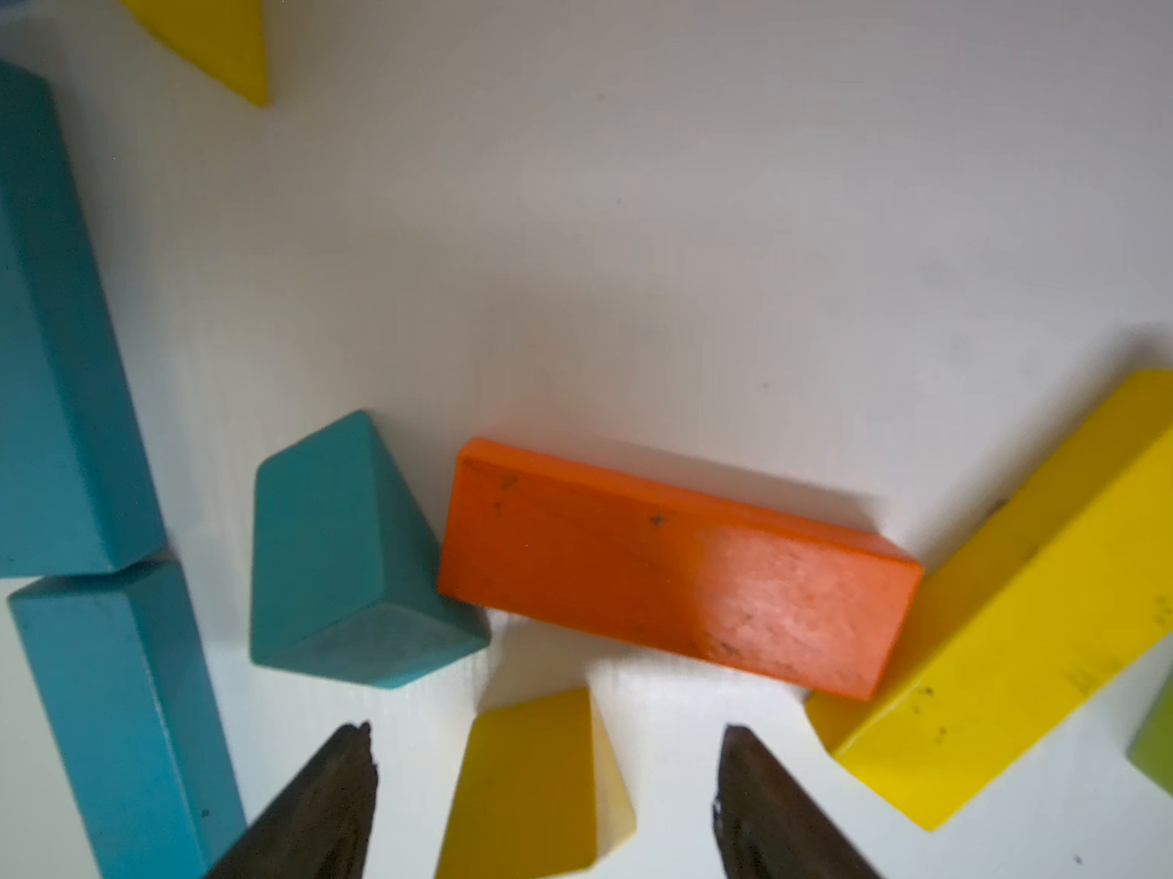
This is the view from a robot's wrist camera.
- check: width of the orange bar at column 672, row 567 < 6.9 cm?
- yes
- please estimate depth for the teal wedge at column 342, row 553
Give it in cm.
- 9.3 cm
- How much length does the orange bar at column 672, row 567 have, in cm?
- 8.7 cm
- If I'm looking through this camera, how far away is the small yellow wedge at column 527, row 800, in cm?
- 9.4 cm
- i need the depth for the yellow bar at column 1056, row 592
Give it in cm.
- 9.3 cm
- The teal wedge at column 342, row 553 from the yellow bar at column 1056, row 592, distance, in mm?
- 129 mm
